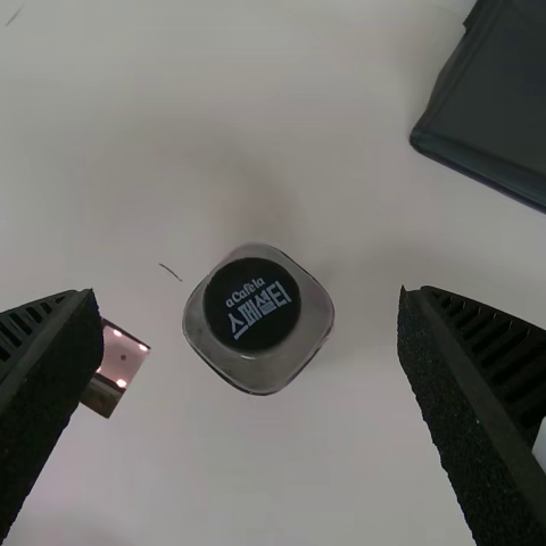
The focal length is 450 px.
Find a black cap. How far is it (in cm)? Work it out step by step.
Pixel: (251, 298)
Endpoints: (204, 304), (300, 304)
Apparent size = 300 - 204 = 96 px
True size: about 3.7 cm
Depth = focal length * true size / apparent size = 450 * 3.7 / 96 = 17.3 cm
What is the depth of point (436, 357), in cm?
9.1
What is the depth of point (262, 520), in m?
0.308
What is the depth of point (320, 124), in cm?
36.8
